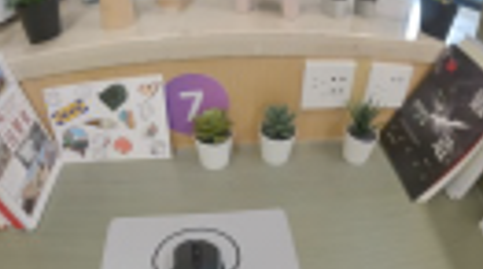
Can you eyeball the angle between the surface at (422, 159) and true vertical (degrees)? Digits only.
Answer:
26
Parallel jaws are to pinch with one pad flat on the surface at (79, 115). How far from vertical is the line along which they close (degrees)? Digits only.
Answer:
81
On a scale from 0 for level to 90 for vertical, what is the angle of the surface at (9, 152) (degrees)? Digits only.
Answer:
77
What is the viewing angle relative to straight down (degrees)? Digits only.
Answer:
52
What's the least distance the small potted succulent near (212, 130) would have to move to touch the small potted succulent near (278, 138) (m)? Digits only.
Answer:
0.048
